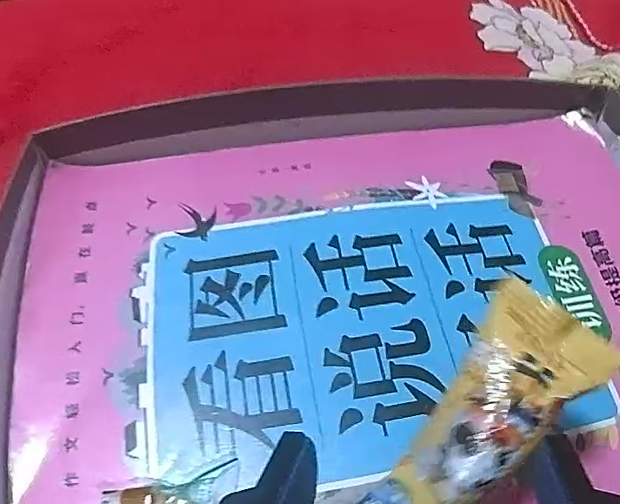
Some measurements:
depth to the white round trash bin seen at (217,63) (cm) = white round trash bin not visible
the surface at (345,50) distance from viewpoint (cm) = 32.5
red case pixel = can't see any red case
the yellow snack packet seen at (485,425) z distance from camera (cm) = 12.8
